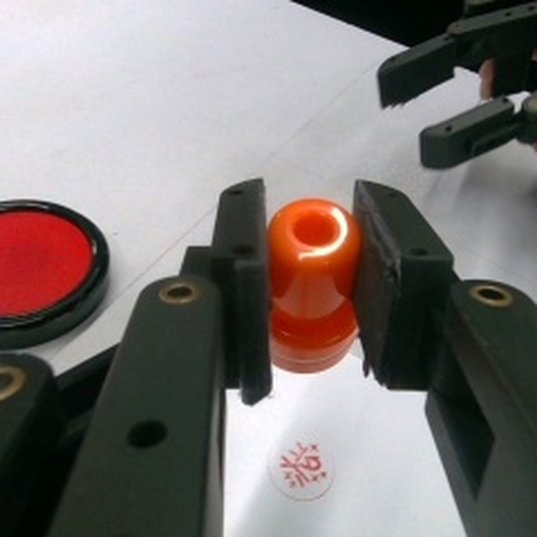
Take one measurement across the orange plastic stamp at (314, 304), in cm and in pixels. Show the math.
True size ≈ 3.9 cm
Edge pixels: (314, 200), (314, 372)
Size in the image = 372 − 200 = 172 px
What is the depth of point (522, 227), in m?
0.290
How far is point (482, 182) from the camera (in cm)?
31.6
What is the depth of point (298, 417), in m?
0.179
